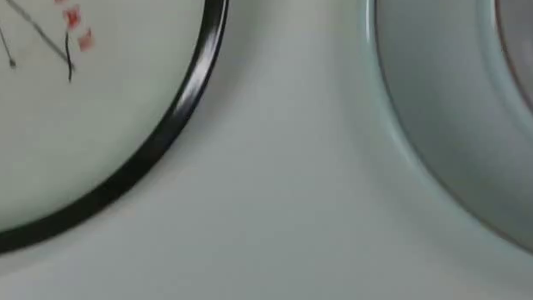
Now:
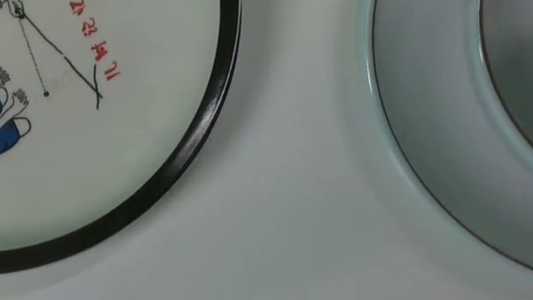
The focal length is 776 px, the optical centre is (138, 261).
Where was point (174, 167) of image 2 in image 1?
[156, 146]
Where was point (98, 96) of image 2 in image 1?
[70, 67]
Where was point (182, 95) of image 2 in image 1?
[164, 66]
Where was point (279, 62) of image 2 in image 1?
[269, 30]
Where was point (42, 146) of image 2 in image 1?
[9, 121]
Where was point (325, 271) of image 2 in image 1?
[316, 259]
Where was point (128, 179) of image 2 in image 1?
[104, 159]
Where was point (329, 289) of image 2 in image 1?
[321, 278]
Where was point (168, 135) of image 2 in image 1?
[147, 111]
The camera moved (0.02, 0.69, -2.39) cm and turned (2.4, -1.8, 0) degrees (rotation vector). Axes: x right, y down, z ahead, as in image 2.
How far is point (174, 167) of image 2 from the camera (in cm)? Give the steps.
Match in image 1: (156, 146)
Lens distortion: small
Without the rotation = (156, 146) rotated by (-2.4, 1.8, 0) degrees = (180, 179)
Disparity in y = 179 - 167 = 12 px
Pixels from centre = 179 - 261 = -82 px
Depth = (focal length * move down - pixels from centre * move ahead) / disparity = (776 * 0.69 - (-82) * (-2.39)) / 12 = (535.44 - 195.98) / 12 = 339.46 / 12 = 28.3 cm
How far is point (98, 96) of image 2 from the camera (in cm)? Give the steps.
Match in image 1: (70, 67)
Lens distortion: small
Without the rotation = (70, 67) rotated by (-2.4, 1.8, 0) degrees = (95, 102)
Disparity in y = 102 - 96 = 6 px, too small to triangulate
Depth: about 29.1 cm
